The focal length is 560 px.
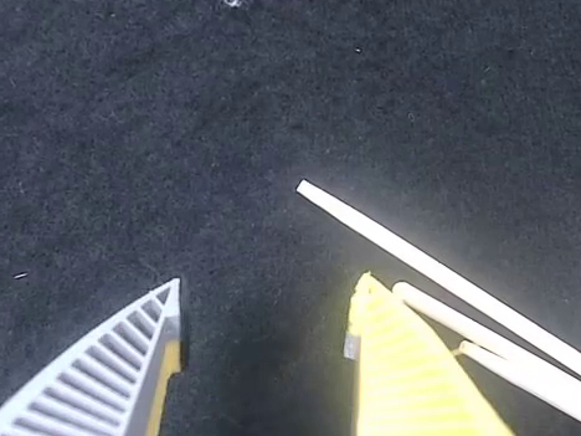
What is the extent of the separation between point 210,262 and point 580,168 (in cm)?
13.7

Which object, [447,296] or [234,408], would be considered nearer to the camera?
[234,408]

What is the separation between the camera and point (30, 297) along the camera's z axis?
0.156 metres

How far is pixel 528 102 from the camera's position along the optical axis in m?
0.215

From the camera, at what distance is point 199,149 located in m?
0.181

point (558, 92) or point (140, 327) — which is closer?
point (140, 327)

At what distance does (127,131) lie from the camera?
177mm

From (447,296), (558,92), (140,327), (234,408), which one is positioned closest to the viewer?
(140,327)

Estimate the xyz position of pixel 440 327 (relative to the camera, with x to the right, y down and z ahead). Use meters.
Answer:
(0.045, 0.033, 0.174)

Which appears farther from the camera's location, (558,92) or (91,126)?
(558,92)

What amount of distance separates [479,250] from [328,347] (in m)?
0.062

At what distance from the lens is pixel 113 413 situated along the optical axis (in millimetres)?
87

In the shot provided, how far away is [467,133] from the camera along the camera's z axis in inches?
8.11

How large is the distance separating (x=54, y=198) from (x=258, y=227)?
6.3 centimetres

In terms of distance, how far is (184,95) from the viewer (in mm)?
186

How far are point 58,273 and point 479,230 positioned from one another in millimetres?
135

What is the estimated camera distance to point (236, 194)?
0.589 feet

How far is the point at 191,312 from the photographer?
0.165 m

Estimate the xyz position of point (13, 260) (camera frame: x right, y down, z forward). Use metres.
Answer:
(-0.080, 0.012, 0.158)

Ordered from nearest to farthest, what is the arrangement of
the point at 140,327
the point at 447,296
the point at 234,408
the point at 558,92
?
the point at 140,327 < the point at 234,408 < the point at 447,296 < the point at 558,92

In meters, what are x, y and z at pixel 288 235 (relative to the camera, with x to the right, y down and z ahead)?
(-0.001, 0.006, 0.179)

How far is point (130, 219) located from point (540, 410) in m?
0.132
